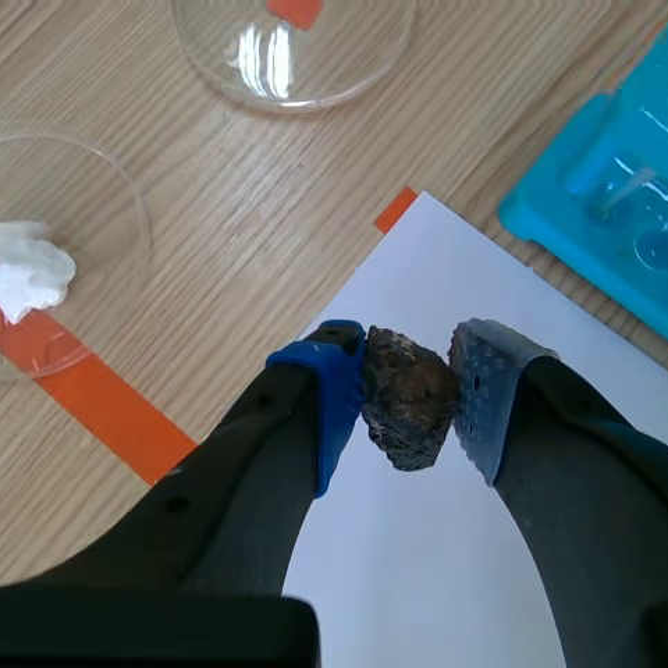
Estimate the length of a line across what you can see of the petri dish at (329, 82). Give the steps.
True size ≈ 8.1 cm
Opposite edges: (187, 56), (400, 56)
Size in pixels = 400 - 187 = 213 px
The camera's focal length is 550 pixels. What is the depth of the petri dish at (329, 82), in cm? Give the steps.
Distance from the camera = focal length × true size / size in pixels = 550 × 8.1 / 213 = 20.9 cm
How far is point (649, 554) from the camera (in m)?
0.08
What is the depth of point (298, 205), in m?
0.20
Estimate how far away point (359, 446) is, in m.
0.18
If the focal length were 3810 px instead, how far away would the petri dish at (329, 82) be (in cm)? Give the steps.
Distance from the camera = focal length × true size / size in pixels = 3810 × 8.1 / 213 = 144.9 cm
